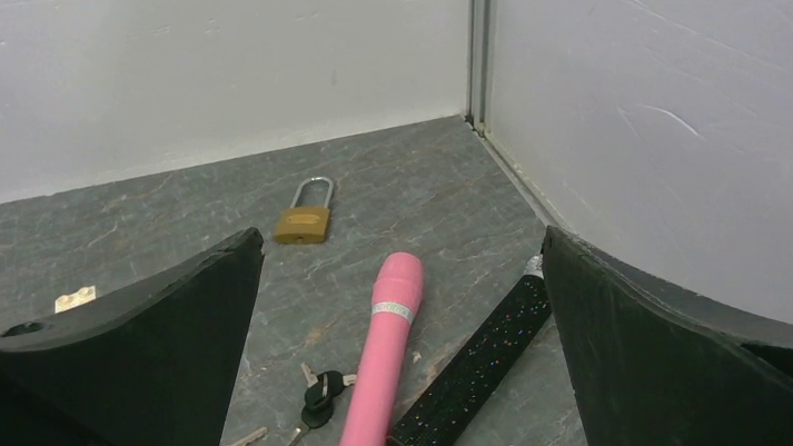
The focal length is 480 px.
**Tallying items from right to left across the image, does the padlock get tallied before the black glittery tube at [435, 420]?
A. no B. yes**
A.

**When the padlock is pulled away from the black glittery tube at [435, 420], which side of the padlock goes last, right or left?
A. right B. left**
A.

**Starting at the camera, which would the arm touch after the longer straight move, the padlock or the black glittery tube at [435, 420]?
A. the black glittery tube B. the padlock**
B.

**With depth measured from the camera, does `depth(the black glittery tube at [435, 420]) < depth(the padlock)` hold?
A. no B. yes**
B.

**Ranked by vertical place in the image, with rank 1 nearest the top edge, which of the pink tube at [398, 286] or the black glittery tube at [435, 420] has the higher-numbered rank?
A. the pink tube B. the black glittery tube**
B.

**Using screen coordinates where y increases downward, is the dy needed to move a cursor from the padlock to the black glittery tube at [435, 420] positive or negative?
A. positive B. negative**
A.

